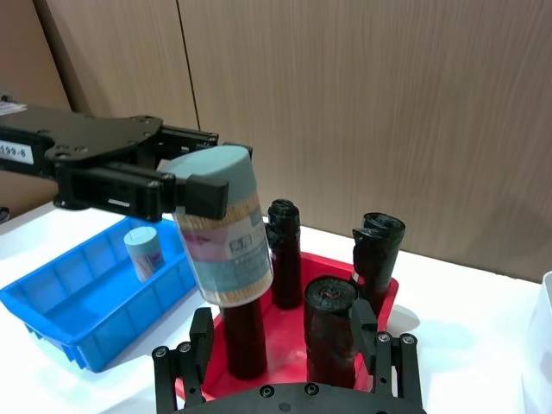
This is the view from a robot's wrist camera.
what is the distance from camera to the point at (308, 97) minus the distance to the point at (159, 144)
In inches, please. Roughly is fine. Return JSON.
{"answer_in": 13}
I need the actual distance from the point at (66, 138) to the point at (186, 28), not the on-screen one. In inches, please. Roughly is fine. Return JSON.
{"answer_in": 21}
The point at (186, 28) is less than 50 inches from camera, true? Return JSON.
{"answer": true}
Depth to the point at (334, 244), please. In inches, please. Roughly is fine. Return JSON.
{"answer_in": 24}
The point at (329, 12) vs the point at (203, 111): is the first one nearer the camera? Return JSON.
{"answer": true}
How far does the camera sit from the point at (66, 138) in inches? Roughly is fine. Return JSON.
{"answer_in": 6}
